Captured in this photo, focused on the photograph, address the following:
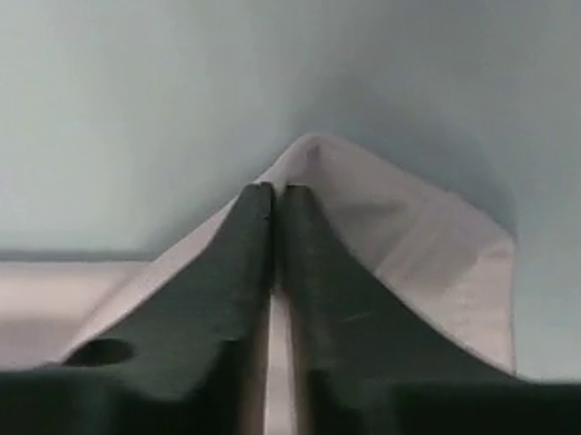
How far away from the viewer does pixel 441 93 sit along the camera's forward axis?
0.132 meters

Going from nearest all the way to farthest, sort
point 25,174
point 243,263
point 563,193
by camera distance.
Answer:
point 243,263 → point 563,193 → point 25,174

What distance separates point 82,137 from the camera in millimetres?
167

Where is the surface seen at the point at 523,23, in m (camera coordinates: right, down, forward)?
(0.039, -0.032, 0.123)

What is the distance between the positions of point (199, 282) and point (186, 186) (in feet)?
0.204

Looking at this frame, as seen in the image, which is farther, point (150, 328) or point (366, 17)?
point (366, 17)

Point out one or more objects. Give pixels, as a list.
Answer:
- white cloth (440, 252)

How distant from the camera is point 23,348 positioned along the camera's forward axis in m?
0.207

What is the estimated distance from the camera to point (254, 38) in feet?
0.460

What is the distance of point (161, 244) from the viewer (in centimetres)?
17.3

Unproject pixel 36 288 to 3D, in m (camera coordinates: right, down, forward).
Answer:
(-0.067, 0.019, 0.195)

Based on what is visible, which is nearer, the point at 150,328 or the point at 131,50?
the point at 150,328

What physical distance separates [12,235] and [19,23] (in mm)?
57

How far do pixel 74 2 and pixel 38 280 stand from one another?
77 millimetres

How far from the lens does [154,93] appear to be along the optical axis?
6.08 inches

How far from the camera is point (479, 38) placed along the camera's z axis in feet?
0.411

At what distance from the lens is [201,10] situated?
0.466 feet

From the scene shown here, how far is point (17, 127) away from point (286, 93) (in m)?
0.072
